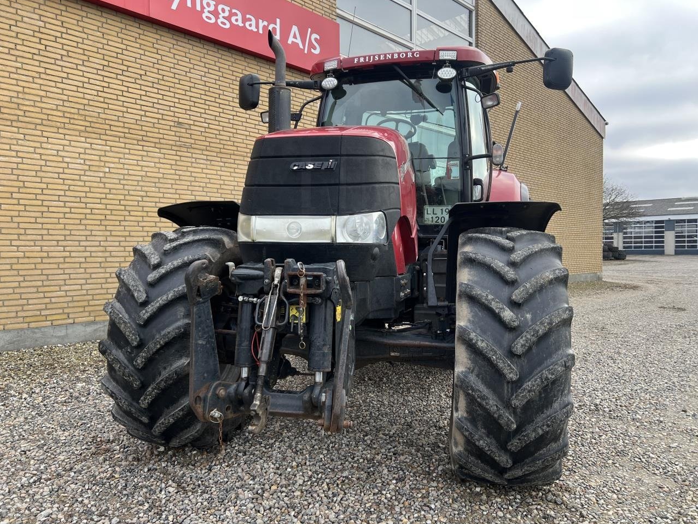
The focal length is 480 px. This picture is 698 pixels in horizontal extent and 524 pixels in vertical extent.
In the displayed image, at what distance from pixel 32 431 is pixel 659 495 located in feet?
12.5

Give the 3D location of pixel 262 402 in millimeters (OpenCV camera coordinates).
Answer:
(-363, 593, 2014)

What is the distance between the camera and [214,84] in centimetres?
684

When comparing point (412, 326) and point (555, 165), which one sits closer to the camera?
point (412, 326)

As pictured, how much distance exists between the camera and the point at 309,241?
238cm

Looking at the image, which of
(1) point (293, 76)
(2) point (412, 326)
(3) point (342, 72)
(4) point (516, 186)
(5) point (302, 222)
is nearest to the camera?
(5) point (302, 222)

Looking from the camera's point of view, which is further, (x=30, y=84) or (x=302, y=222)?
(x=30, y=84)

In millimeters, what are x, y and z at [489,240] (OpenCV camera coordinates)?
(746, -116, 2528)

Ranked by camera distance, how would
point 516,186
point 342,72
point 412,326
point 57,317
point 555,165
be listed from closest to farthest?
point 412,326, point 342,72, point 516,186, point 57,317, point 555,165

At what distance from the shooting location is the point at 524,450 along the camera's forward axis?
2171 mm

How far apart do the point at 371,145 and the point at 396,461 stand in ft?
5.76

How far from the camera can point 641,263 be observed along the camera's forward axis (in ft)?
96.1

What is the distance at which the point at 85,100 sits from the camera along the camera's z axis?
5.55 m

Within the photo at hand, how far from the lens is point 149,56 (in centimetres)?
612

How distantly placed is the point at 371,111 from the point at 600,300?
9972mm

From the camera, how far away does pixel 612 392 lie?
426 centimetres

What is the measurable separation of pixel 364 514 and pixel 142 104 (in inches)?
224

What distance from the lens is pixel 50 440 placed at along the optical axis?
306cm

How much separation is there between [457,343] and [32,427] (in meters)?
3.00

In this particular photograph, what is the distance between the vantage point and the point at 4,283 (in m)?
5.04

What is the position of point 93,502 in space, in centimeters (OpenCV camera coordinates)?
(-124, 117, 232)

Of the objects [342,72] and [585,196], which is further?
[585,196]

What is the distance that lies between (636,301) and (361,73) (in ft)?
33.6
